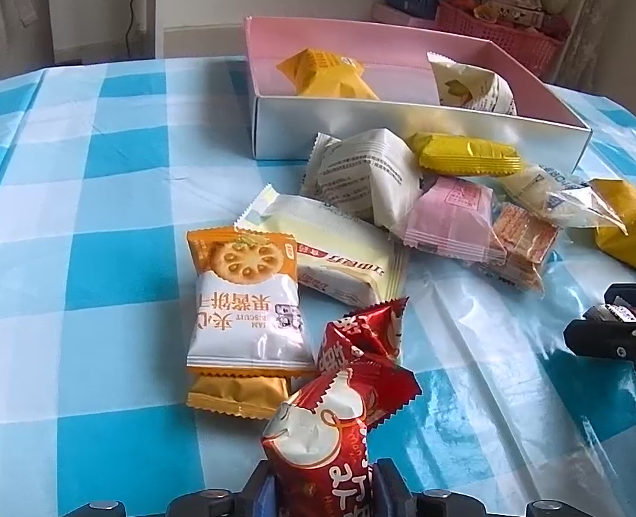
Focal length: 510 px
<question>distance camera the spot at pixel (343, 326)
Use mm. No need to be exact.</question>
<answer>191</answer>
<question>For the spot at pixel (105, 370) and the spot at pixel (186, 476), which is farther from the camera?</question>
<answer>spot at pixel (105, 370)</answer>
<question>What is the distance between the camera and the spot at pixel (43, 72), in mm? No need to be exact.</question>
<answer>408</answer>
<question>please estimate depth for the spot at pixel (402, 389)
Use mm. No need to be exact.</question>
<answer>149</answer>
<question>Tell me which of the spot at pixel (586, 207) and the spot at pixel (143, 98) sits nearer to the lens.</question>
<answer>spot at pixel (586, 207)</answer>
